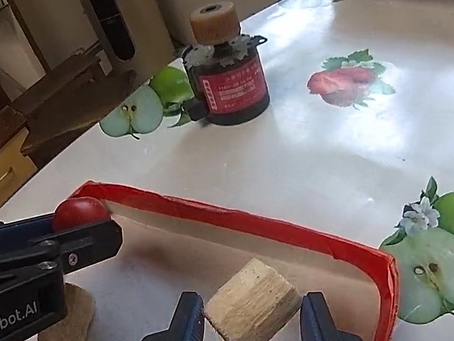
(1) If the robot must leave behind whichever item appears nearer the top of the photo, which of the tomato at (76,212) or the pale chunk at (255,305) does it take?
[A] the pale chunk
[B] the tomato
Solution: A
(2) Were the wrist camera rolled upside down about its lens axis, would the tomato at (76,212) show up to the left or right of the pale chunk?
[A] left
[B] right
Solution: B
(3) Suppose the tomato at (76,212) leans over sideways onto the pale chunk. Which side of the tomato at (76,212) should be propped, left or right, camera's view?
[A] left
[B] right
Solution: B
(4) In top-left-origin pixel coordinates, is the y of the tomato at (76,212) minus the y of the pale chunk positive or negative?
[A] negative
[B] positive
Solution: A
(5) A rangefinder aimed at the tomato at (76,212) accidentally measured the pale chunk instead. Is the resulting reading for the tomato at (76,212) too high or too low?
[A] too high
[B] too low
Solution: B
